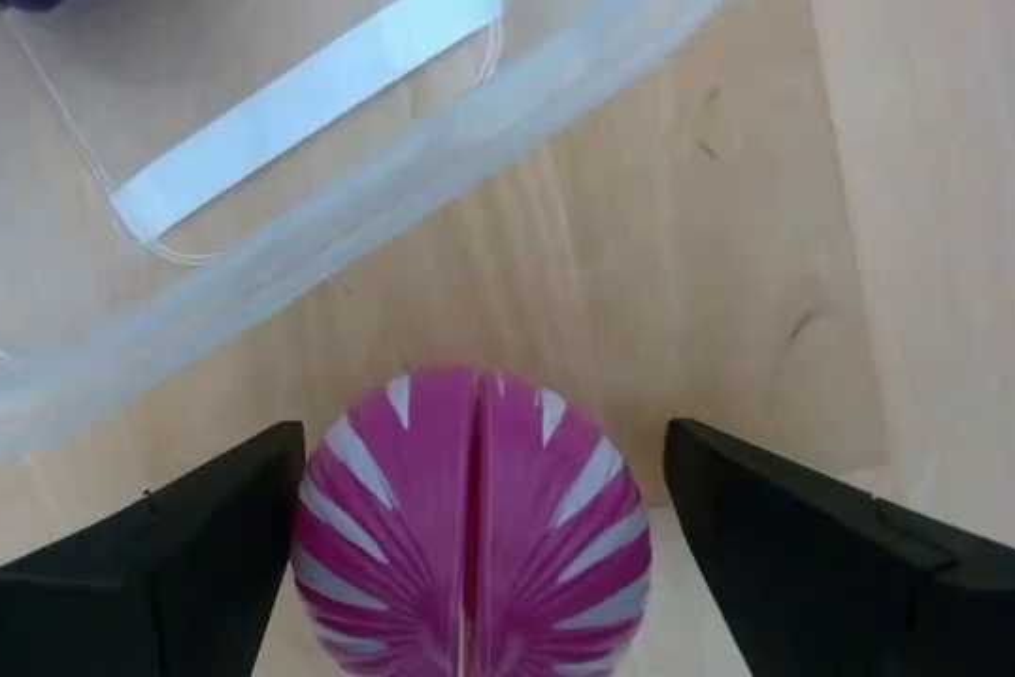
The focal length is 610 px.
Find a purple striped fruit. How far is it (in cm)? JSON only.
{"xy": [470, 553], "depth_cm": 7.7}
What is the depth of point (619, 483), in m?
0.083
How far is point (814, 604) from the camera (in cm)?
7.0
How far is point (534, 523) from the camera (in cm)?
7.7
